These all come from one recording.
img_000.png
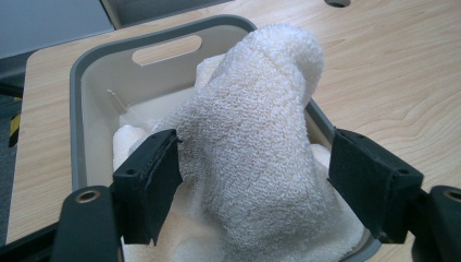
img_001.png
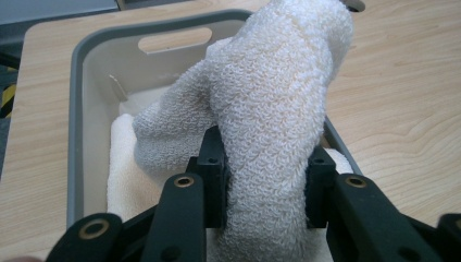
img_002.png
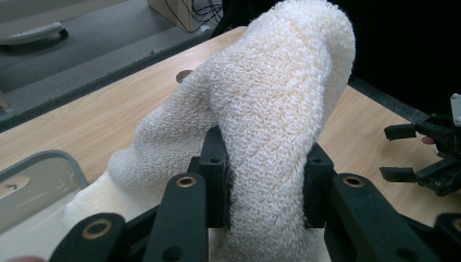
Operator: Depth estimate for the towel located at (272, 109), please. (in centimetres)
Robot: about 7.9 centimetres
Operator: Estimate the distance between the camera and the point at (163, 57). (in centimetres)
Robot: about 152.6 centimetres
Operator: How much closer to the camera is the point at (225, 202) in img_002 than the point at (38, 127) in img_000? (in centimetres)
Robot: 22.4 centimetres
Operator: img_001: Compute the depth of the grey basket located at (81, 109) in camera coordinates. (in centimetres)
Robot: about 19.4 centimetres
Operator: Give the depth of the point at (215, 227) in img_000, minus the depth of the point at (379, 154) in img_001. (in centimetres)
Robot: -18.2 centimetres
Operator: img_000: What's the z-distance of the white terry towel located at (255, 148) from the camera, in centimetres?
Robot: about 8.5 centimetres
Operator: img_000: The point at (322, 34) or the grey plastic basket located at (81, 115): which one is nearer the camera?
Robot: the grey plastic basket located at (81, 115)
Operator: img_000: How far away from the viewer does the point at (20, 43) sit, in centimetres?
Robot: about 119.1 centimetres
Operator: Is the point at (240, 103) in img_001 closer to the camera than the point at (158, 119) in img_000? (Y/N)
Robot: Y
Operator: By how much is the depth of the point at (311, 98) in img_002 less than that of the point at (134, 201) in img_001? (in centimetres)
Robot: 11.2 centimetres
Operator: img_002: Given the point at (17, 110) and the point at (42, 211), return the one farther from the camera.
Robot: the point at (17, 110)
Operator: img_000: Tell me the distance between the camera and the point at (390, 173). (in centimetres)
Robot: about 6.8 centimetres
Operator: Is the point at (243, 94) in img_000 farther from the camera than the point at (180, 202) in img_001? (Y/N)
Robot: Y
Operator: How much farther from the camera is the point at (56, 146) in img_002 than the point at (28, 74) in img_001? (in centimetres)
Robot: 7.3 centimetres
